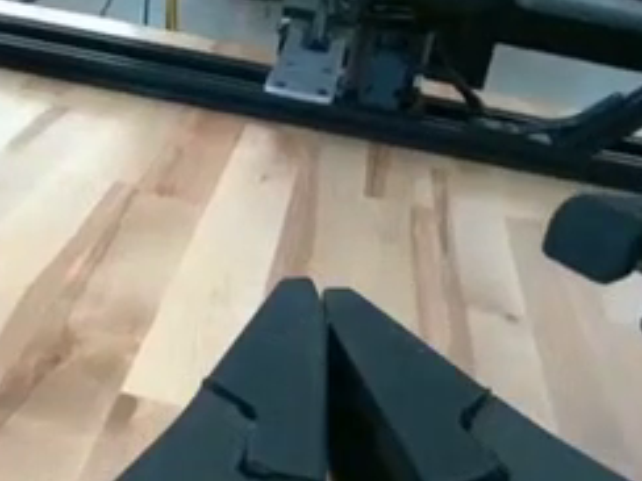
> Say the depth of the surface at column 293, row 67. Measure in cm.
Depth: 62cm.
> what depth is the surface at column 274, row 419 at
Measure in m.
About 0.07m.
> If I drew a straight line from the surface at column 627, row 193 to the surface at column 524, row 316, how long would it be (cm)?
Best guess: 23cm.
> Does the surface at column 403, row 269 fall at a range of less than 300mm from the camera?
no
